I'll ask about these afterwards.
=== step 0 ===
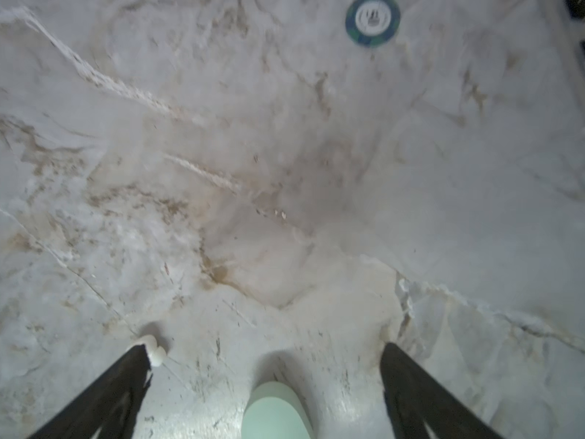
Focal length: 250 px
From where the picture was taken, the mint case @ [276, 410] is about 6.4 in away.
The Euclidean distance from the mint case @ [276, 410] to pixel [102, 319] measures 5.8 in.
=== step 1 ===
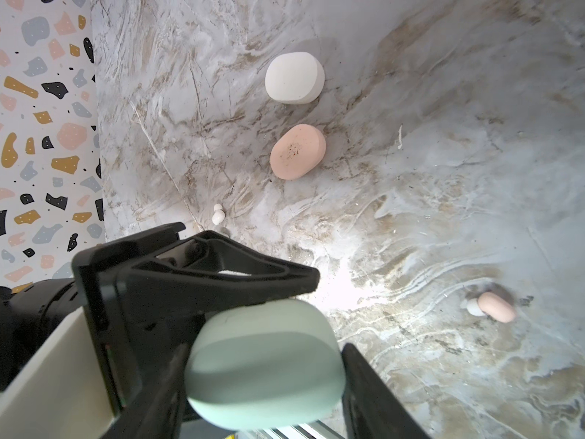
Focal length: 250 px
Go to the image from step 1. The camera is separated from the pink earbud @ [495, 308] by 7.7 in.
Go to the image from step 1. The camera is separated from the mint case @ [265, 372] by 3.2 in.
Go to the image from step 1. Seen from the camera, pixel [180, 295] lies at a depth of 3.7 in.
